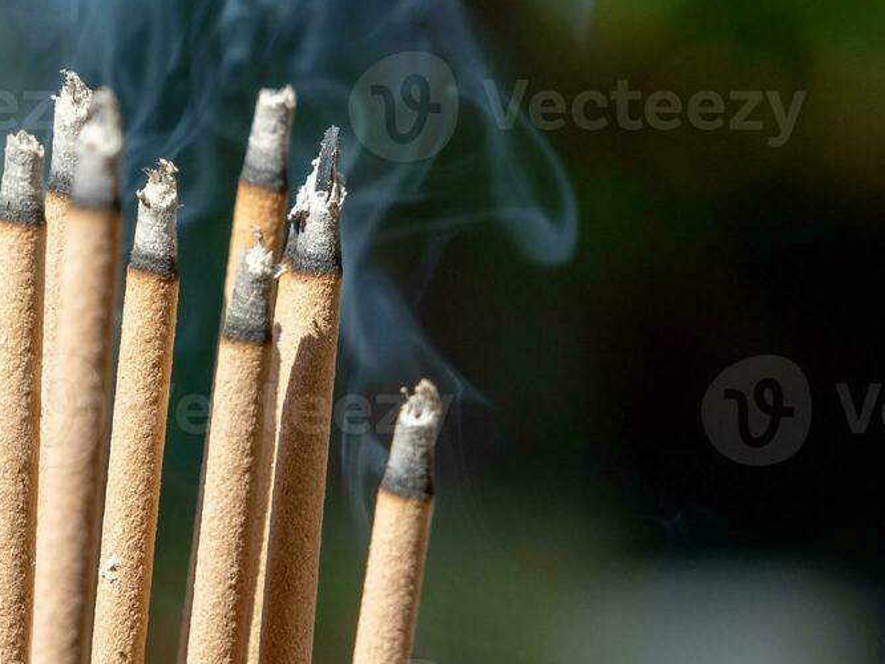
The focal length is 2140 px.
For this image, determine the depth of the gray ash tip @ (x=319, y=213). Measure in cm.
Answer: 12.3 centimeters
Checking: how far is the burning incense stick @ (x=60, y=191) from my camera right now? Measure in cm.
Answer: 12.8 centimeters
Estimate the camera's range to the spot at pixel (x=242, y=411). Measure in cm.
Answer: 12.1 centimeters
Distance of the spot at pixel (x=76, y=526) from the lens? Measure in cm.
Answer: 11.7 centimeters
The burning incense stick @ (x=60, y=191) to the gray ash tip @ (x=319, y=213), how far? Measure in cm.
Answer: 1.6 centimeters
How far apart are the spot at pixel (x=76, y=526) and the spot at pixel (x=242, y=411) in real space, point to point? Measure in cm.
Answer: 1.2 centimeters
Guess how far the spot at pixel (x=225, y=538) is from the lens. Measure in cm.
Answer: 12.3 centimeters
